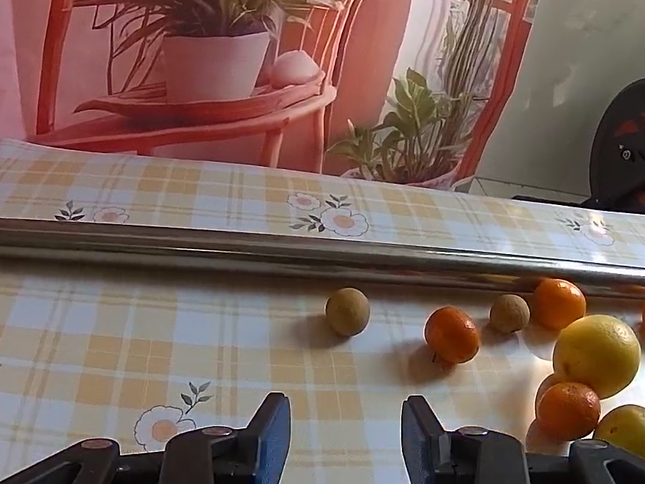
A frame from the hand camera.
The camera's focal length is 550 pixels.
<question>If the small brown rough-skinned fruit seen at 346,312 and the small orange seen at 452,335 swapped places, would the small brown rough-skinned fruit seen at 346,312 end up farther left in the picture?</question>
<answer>no</answer>
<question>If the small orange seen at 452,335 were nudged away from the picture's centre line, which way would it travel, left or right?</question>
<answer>right</answer>
